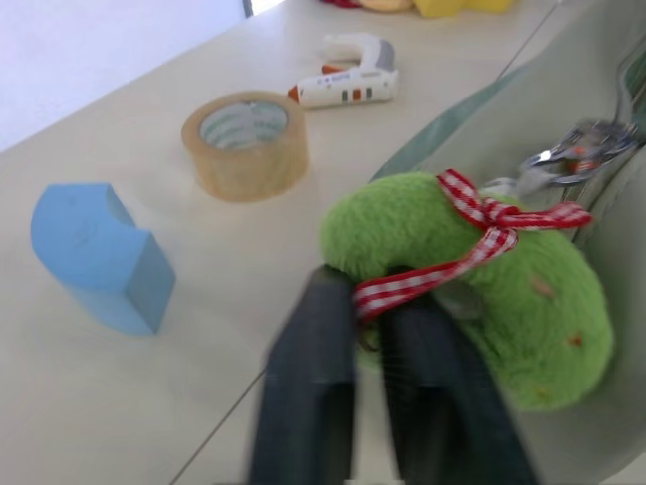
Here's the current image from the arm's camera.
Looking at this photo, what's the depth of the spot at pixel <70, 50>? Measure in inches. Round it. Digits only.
23
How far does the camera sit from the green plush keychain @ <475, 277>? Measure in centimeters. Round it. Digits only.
8
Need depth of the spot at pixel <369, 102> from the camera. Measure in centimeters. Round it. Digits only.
41
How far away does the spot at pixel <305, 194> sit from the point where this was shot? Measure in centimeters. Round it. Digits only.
33
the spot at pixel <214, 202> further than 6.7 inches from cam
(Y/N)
Y.
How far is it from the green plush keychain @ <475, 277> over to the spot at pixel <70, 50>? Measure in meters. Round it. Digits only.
0.71
